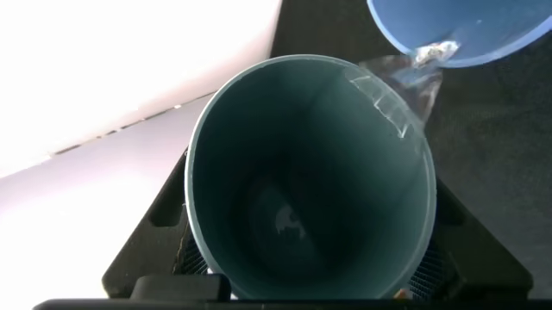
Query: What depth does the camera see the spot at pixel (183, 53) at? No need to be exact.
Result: 38 centimeters
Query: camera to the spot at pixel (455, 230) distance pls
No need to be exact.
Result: 8 centimeters
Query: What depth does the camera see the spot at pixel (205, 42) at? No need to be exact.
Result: 38 centimeters
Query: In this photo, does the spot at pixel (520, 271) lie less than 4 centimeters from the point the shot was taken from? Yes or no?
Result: no
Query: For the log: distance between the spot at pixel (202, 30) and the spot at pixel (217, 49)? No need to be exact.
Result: 5 centimeters
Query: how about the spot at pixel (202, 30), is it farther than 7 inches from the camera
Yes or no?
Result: yes
